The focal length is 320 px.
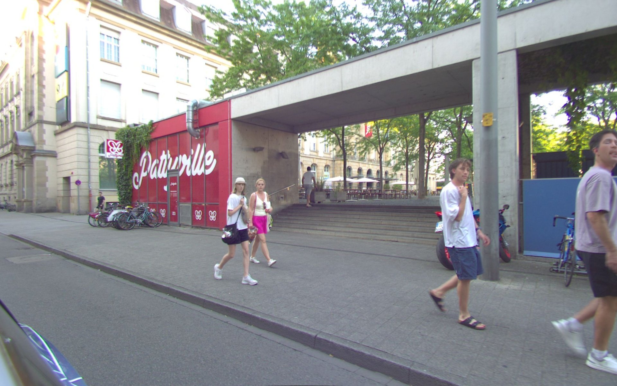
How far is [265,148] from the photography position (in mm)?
13655

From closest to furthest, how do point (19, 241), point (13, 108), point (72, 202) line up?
point (19, 241)
point (72, 202)
point (13, 108)

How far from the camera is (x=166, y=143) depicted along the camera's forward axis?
15474 millimetres

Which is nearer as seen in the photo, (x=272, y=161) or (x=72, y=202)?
(x=272, y=161)

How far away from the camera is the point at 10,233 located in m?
14.7

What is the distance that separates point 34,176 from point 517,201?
35.8 meters

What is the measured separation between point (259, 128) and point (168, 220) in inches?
249

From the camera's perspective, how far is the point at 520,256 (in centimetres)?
634

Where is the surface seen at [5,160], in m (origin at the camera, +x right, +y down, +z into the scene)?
(-37.19, -3.84, 40.01)

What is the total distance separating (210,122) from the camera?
514 inches

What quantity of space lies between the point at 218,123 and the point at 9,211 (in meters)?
32.7

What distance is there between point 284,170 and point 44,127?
26.9 m

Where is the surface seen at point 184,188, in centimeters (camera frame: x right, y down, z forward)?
(-534, -15, 1441)

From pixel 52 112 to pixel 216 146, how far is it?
2573 cm

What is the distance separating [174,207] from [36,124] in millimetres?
23526

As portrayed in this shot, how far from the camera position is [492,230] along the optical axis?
3441 mm

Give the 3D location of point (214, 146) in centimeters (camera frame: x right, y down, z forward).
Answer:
(-365, -179, 1304)

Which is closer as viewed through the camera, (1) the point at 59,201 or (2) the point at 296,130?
(2) the point at 296,130

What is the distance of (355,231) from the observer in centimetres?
1016

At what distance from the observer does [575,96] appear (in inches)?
279

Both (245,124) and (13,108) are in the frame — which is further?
(13,108)

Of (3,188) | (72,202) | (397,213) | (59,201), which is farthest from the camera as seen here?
(3,188)

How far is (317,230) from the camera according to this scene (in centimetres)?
1108
